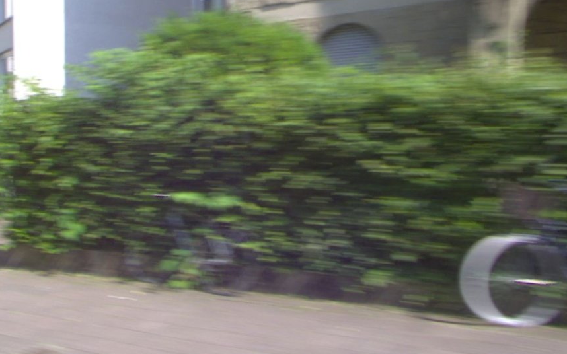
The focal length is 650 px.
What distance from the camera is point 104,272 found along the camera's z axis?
24.5ft

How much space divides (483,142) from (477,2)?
14.8 feet

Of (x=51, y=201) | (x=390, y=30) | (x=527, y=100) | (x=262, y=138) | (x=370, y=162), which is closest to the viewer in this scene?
(x=527, y=100)

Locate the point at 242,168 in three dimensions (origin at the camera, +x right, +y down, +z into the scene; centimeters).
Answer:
(-44, -8, 671)

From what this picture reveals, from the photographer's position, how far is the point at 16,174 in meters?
7.97

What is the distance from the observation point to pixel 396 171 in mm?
6060

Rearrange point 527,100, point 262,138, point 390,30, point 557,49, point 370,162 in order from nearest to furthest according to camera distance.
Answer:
point 527,100, point 370,162, point 262,138, point 557,49, point 390,30

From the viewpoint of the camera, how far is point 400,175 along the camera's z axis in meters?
6.04

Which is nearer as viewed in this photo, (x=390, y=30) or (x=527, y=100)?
(x=527, y=100)

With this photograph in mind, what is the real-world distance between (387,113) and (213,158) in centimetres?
184

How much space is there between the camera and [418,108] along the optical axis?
6014 mm

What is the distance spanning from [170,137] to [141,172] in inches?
22.4

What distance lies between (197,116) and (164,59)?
1.68 metres

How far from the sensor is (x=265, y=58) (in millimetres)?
8143

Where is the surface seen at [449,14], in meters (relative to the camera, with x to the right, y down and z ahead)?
(2.81, -2.72, 11.71)

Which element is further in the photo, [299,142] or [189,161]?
[189,161]

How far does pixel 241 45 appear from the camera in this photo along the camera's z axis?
8.11 meters

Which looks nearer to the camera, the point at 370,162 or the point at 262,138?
the point at 370,162

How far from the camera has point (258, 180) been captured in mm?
6577

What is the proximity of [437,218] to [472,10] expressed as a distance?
6.69 meters

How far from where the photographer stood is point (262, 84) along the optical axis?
7.70 metres

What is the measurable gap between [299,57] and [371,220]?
10.2 feet

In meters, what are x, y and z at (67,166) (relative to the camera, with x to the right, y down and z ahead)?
(-2.61, -0.12, 7.59)
